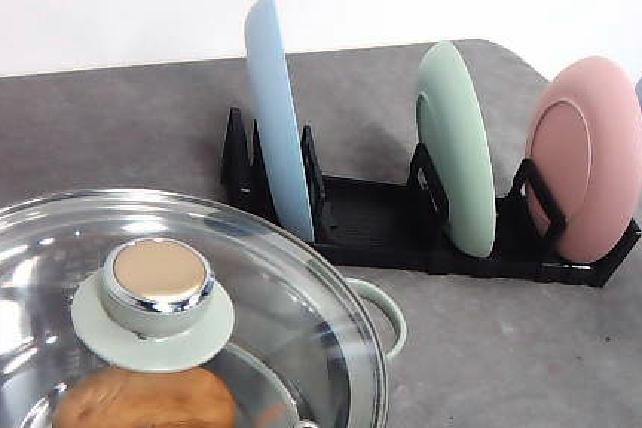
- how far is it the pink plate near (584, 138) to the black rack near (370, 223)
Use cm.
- It's about 22.1 cm.
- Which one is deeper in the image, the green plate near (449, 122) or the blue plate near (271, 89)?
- The green plate is the farther one.
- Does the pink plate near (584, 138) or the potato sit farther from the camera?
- The pink plate, by depth.
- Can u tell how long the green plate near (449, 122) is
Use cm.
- 19.3 cm end to end.
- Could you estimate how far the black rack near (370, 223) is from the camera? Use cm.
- 68.5 cm from the camera.
